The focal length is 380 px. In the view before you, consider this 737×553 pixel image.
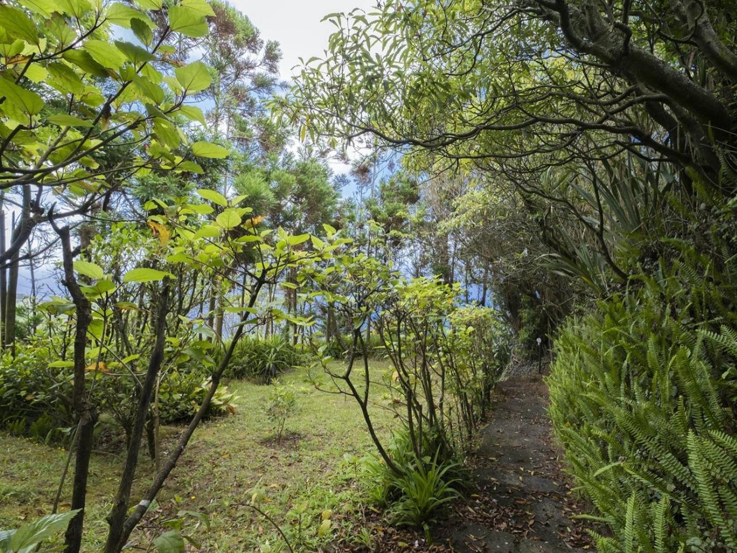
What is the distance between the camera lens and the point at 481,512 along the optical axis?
8.07 ft

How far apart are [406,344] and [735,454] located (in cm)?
209

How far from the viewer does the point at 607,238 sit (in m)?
4.03

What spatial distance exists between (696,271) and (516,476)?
194 centimetres

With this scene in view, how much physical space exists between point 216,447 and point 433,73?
3774mm

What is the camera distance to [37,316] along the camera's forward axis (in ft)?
17.7

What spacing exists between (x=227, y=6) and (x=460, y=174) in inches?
256

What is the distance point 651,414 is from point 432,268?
34.6ft

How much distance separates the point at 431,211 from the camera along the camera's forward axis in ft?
38.0

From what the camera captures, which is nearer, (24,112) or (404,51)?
(24,112)

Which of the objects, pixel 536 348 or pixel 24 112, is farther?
pixel 536 348

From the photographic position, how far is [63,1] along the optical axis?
525 mm

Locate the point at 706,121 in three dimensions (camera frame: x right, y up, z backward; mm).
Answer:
(1834, 839, -2023)

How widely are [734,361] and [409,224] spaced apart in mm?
10707

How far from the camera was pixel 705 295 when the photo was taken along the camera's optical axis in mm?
1846

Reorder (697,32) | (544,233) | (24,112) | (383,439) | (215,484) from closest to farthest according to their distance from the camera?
(24,112) < (697,32) < (215,484) < (383,439) < (544,233)

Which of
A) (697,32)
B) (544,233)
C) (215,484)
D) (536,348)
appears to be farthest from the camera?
(536,348)

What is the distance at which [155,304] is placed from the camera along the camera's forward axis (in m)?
2.82

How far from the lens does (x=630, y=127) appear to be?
6.25 ft

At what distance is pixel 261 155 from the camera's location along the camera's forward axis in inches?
445

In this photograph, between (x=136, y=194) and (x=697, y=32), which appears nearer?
(x=697, y=32)

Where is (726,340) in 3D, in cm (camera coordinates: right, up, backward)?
(143, -26, -149)

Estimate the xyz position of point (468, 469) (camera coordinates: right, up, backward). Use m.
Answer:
(0.74, -1.42, -2.78)
